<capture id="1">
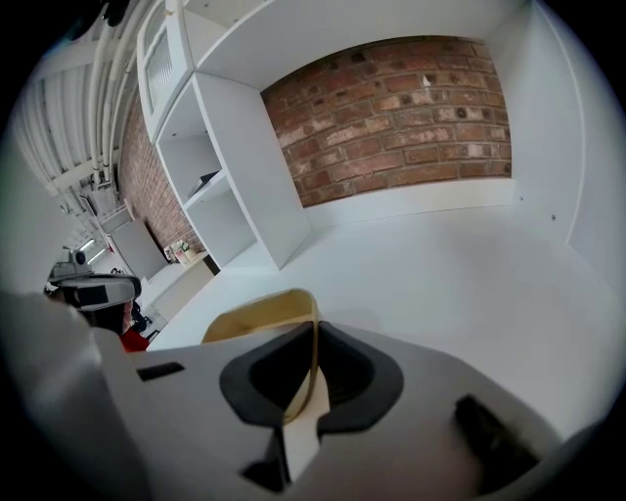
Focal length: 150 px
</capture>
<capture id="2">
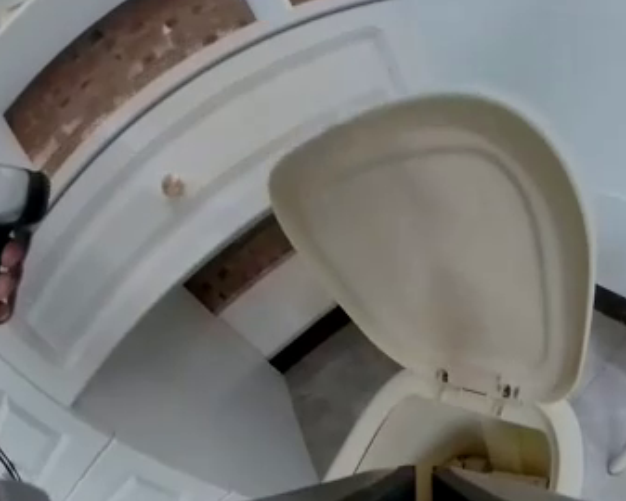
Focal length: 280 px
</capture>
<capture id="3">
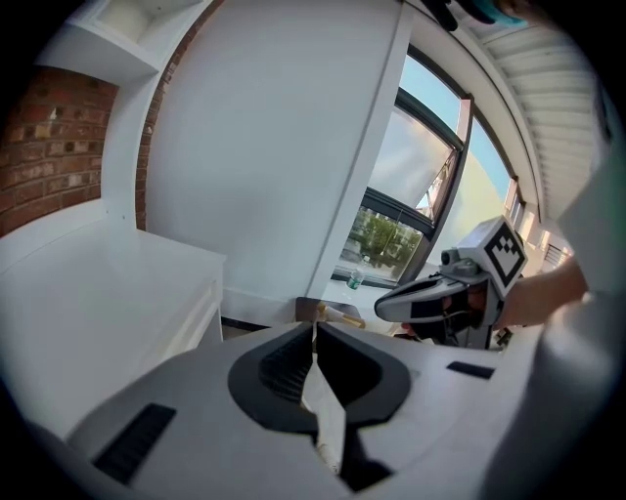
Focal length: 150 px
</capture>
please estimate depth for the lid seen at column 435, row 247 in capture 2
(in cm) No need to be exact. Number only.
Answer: 14
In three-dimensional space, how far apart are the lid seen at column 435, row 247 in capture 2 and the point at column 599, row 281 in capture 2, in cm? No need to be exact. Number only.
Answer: 68
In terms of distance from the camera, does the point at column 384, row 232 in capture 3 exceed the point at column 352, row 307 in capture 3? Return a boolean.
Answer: true
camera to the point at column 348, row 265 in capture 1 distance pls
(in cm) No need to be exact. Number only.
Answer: 29
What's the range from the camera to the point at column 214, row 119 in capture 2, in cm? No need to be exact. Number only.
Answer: 28
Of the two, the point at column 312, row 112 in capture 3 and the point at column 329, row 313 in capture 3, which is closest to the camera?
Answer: point at column 329, row 313 in capture 3
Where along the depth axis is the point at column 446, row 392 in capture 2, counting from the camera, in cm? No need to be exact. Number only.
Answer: 22
